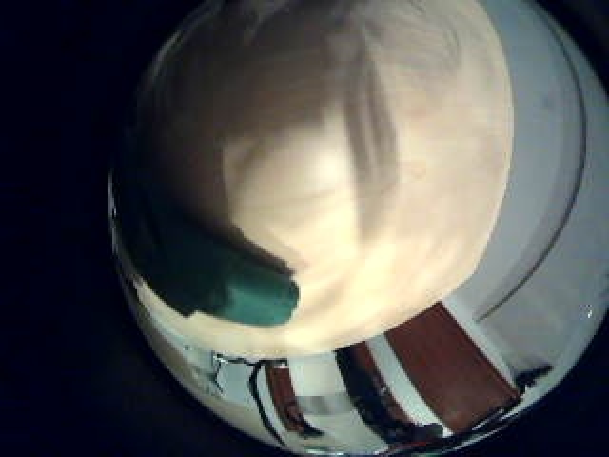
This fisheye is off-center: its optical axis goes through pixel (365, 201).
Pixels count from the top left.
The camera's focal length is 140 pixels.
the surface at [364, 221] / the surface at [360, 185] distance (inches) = 0.8
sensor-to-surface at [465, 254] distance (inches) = 5.9
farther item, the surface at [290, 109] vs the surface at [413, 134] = surface at [413, 134]
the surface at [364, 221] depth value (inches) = 2.9
